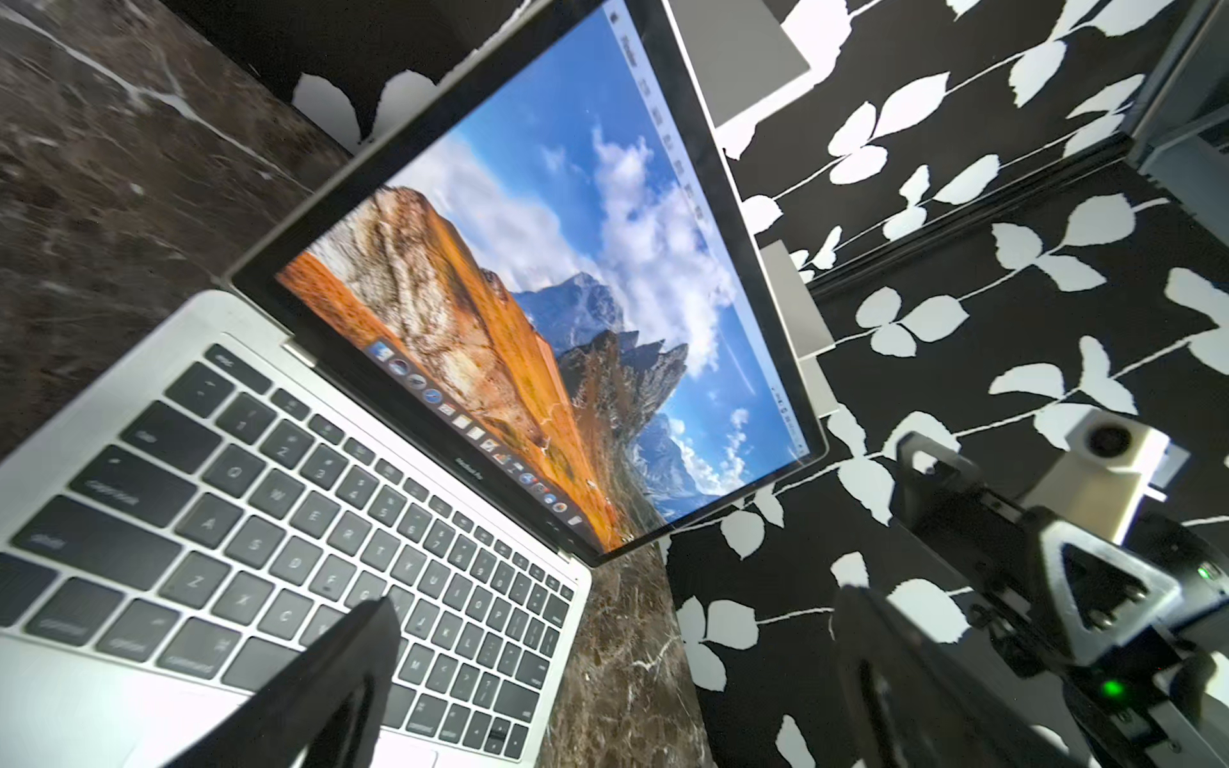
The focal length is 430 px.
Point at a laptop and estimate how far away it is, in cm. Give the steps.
Location: (480, 379)
Endpoints: (234, 268), (568, 655)
Apparent size = √((568 − 234)² + (655 − 268)²) = 511 px
Actual size ≈ 30.6 cm
Depth = focal length × actual size ÷ apparent size = 430 × 30.6 ÷ 511 = 25.7 cm
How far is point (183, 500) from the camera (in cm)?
17.4
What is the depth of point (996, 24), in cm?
51.3
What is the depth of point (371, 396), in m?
0.23
